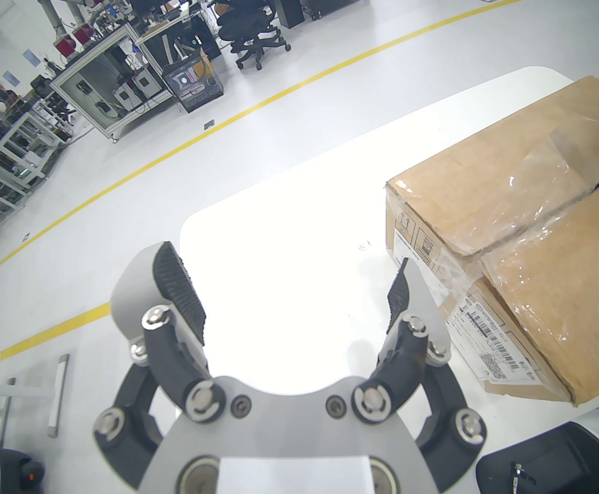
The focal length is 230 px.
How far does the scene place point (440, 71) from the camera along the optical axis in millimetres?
1470

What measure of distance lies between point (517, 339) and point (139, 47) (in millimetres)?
3457

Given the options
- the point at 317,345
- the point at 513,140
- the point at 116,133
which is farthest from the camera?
the point at 116,133

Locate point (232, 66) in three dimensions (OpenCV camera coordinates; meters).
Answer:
(-0.746, -2.352, 2.744)

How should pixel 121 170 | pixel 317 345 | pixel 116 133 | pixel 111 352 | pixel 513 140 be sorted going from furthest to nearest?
1. pixel 116 133
2. pixel 121 170
3. pixel 111 352
4. pixel 317 345
5. pixel 513 140

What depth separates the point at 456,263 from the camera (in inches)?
7.85

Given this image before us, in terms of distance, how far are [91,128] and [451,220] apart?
17.700 ft

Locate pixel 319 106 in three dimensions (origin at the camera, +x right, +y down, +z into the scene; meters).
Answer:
(0.224, -1.115, 1.707)

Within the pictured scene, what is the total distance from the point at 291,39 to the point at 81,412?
393.6 centimetres

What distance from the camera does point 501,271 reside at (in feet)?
0.57

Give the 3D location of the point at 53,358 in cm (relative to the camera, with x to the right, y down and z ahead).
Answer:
(-165.1, 75.3, 140.3)

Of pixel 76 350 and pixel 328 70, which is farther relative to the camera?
pixel 328 70

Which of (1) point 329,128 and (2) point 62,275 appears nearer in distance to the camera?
(1) point 329,128

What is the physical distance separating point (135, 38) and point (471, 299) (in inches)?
134.82

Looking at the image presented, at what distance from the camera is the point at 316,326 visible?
36.8 cm

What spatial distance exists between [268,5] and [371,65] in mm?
1797

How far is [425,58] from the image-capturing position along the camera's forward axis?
159.0 cm

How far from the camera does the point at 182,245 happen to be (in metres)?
0.57

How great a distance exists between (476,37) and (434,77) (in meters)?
0.66

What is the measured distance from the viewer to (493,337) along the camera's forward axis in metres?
0.20

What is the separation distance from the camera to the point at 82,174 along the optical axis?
2.75 m

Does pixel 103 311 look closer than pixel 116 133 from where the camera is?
Yes

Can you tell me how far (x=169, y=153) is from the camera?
7.110 feet
